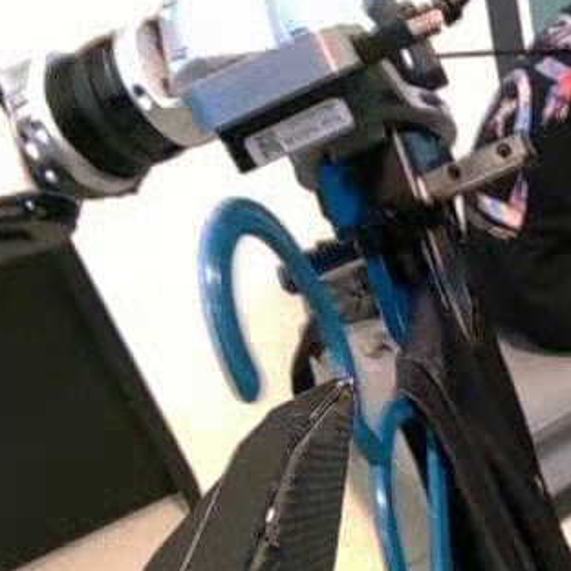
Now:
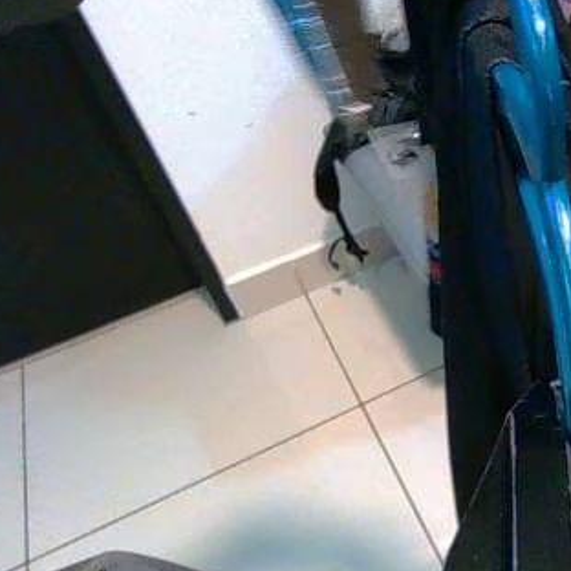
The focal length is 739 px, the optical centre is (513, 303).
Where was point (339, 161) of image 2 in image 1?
[315, 359]
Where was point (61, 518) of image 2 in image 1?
out of view
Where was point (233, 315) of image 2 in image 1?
hidden
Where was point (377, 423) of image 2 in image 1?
out of view
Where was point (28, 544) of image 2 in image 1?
out of view
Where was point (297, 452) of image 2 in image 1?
out of view
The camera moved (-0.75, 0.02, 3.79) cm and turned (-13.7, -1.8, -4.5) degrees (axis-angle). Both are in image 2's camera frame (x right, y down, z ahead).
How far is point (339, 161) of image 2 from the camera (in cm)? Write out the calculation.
Same point in image 1: (315, 359)
Lens distortion: small
With the camera's turn undone = (315, 359) rotated by (13.7, 1.8, 4.5) degrees = (341, 167)
Parallax in y = 167 - 161 = 6 px, too small to triangulate
Depth ~ 119.4 cm
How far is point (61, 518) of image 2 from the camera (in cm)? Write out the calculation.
Same point in image 1: out of view, so can't triangulate
Depth ~ 104.0 cm
